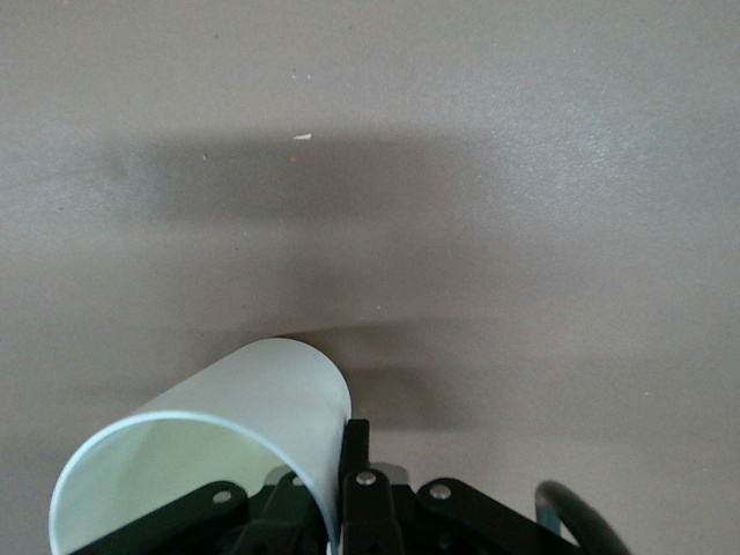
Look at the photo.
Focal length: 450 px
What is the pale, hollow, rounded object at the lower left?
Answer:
It looks like a plain white cup, with its open end facing the camera.
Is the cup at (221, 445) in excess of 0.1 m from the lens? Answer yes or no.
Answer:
Yes.
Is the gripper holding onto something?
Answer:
Yes, it is.
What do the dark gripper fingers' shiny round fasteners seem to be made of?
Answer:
Metal
